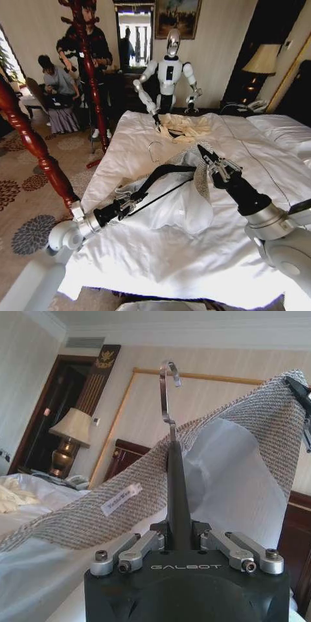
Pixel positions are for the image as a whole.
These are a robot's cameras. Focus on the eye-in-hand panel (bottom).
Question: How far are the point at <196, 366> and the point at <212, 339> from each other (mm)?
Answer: The distance is about 289 millimeters.

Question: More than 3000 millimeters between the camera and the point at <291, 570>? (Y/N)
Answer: N.

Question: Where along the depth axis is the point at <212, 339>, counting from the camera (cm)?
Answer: Depth: 240.2 centimeters.

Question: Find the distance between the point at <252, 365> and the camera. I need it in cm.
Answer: It's 213.8 centimeters away.

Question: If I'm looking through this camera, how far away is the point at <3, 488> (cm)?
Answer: Estimated at 117.4 centimeters.

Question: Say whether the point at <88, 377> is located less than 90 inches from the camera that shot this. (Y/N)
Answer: N.

